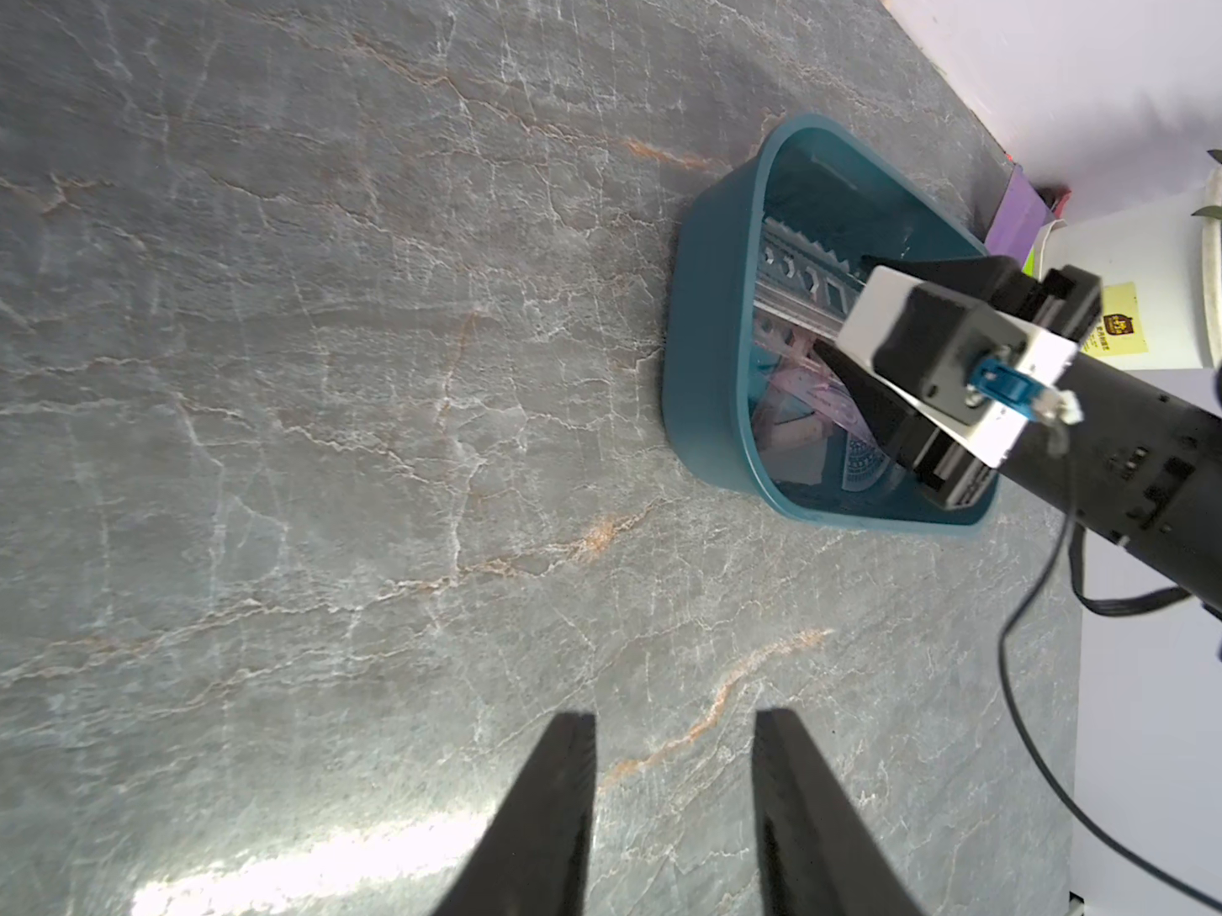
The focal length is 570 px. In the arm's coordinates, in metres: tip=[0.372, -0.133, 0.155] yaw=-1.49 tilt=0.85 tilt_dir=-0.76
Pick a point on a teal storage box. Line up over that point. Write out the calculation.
Teal storage box: at (817, 182)
Going straight down, the gripper lands at: (412, 592)
Gap right in the picture ≈ 0.176 m
Gap up in the picture ≈ 0.172 m
Picture right, in the arm's axes = (cos(yaw), sin(yaw)) = (cos(-1.49), sin(-1.49)) = (0.081, -0.997)
Picture up, in the arm's axes = (-sin(yaw), cos(yaw)) = (0.997, 0.081)
Move = gap right · picture right + gap up · picture up = 0.176 · (0.081, -0.997) + 0.172 · (0.997, 0.081) = (0.186, -0.162) m
Target = tip + move = (0.372, -0.133) + (0.186, -0.162) = (0.558, -0.295) m
Length of the move = √(0.186² + (-0.162)²) = 0.247 m
Already lined up (within 0.02 m)? 0.247 ≥ 0.02, so no
